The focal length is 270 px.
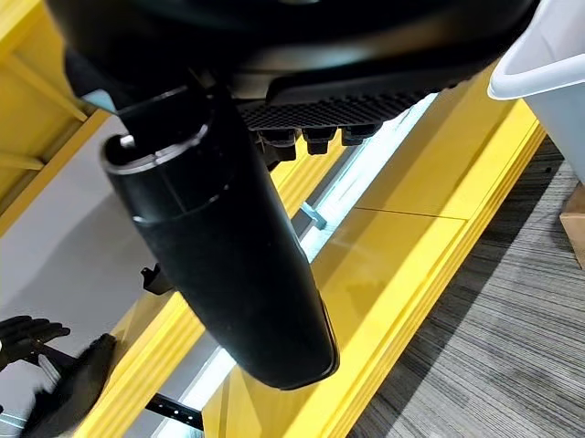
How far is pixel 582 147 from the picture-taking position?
358 millimetres

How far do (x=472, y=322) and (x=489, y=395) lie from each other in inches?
6.69

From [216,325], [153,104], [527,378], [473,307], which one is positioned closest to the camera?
[153,104]

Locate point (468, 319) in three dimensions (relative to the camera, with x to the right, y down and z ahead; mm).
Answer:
(459, 242, 715)

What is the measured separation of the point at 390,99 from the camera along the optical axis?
0.063 meters

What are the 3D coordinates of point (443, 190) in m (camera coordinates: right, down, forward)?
(0.363, -0.086, 0.658)

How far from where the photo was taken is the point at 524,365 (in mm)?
579

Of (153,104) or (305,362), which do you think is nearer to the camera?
(153,104)

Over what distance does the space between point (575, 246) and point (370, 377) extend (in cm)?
47.4

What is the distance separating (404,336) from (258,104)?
0.537 m

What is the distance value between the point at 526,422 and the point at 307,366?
2.324 feet

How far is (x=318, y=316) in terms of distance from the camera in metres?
0.082

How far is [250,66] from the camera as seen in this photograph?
0.052 metres

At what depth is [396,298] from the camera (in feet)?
1.767

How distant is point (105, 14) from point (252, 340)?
0.071m

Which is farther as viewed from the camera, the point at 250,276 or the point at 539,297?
the point at 539,297

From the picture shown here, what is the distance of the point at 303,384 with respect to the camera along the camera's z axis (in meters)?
0.087

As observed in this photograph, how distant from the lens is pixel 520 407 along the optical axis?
0.541 meters

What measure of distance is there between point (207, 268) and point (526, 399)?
0.761 m

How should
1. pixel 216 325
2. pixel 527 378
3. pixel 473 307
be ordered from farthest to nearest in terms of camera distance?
pixel 473 307
pixel 527 378
pixel 216 325

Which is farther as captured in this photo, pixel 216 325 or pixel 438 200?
pixel 438 200

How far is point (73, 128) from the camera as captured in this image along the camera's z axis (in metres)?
0.626

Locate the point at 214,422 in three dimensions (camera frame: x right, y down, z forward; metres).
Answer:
(-0.198, 0.513, 0.722)
